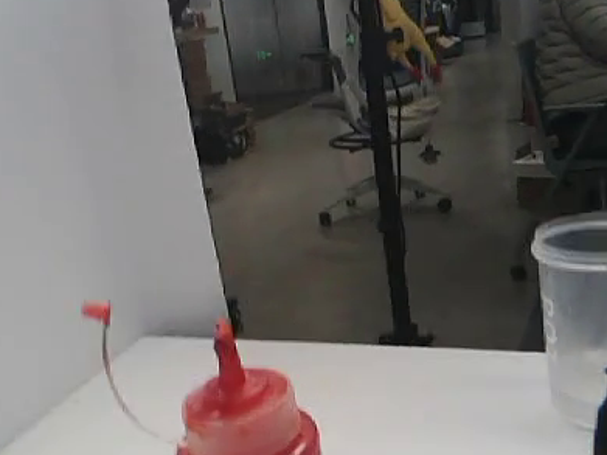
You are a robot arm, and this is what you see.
Is the point at <337, 288> set back farther from the camera than the point at <118, 340>?
Yes.

Q: distance between the point at <348, 64> and the point at <19, 47>? Roughly is fine.
3314 mm.

what depth is the point at <379, 56> at
Roughly is fine.
1420 mm.

